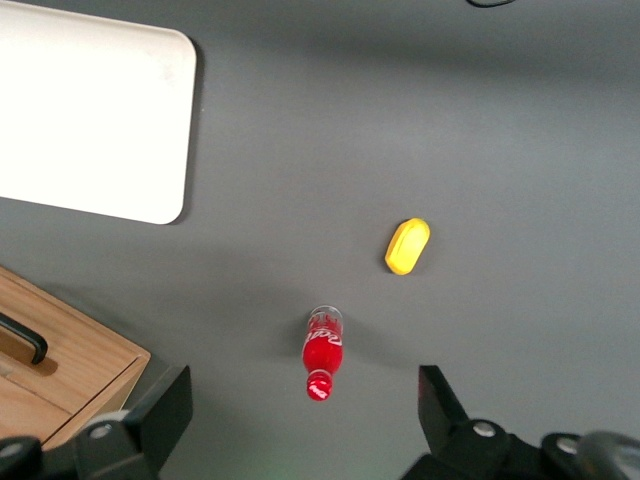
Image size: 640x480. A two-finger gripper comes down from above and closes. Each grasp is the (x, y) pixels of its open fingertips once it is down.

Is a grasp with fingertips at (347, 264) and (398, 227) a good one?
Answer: No

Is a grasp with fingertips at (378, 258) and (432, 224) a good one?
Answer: Yes

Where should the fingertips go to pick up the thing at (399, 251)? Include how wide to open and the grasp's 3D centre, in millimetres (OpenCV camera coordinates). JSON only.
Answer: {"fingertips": [[377, 237], [429, 253]], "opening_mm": 78, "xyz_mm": [113, 8, 553]}

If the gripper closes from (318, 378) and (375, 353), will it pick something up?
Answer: No

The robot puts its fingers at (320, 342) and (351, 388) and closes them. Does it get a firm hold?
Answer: No

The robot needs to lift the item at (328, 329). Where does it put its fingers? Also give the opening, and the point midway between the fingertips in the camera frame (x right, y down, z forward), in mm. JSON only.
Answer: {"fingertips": [[298, 369], [341, 371]], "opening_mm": 50, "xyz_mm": [-5, 151, 446]}

